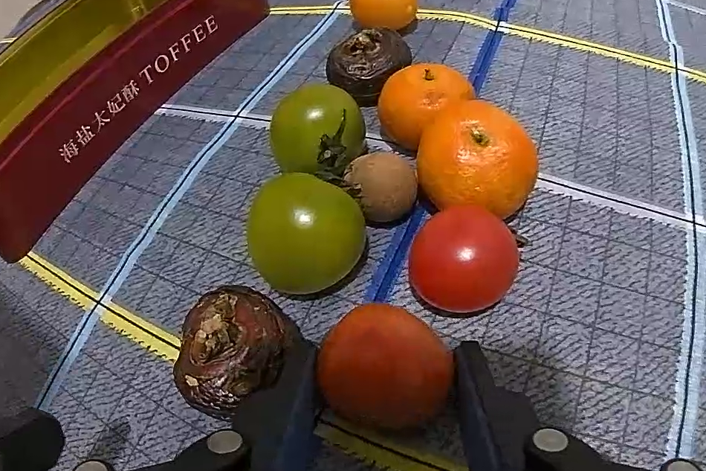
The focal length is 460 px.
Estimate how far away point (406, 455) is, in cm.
11.3
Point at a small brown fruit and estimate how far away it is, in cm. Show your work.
Position in the image: (383, 185)
Endpoints: (363, 153), (407, 216)
Span in the image = √((407 − 363)² + (216 − 153)²) = 77 px
Actual span ≈ 2.5 cm
Depth = focal length × actual span ÷ span in the image = 460 × 2.5 ÷ 77 = 14.9 cm
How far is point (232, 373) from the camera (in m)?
0.11
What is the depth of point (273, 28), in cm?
26.3
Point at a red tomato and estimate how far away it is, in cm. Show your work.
Position in the image: (463, 259)
Endpoints: (438, 310), (487, 211)
Span in the image = √((487 − 438)² + (310 − 211)²) = 110 px
Actual span ≈ 3.1 cm
Depth = focal length × actual span ÷ span in the image = 460 × 3.1 ÷ 110 = 13.0 cm
